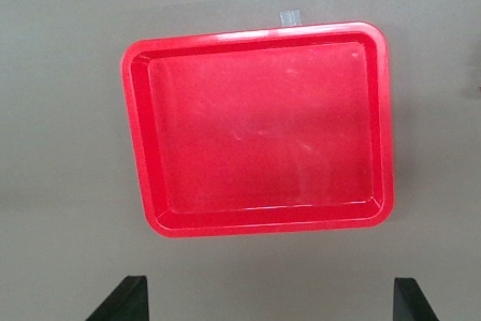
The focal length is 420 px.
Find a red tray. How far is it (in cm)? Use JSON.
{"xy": [260, 129], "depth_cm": 55.3}
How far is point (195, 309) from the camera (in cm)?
61.4
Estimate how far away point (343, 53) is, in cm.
52.9
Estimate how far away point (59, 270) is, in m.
0.611
